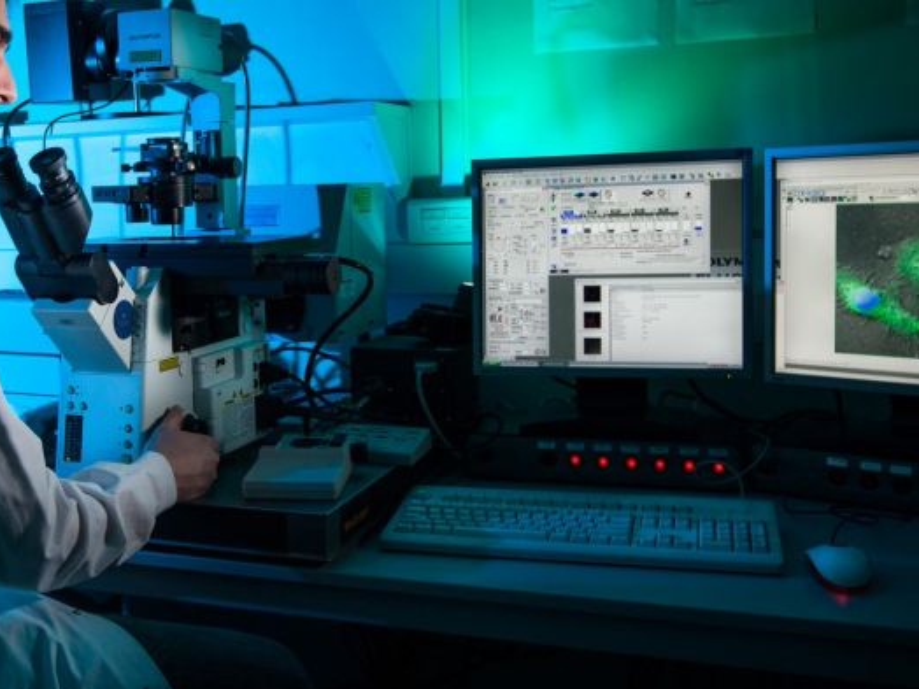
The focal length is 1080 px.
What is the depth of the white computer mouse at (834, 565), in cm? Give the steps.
Endpoints: (809, 564), (871, 564)
True size ~ 7.2 cm
Apparent size = 871 - 809 = 62 px
Distance from the camera = focal length * true size / apparent size = 1080 * 7.2 / 62 = 125.4 cm
